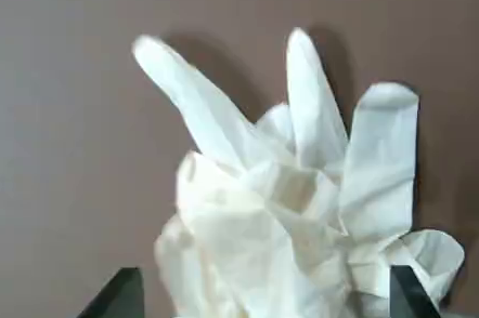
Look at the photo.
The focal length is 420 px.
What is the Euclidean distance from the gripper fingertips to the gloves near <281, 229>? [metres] The gap between the jaw tips and the gloves near <281, 229> is about 0.016 m.
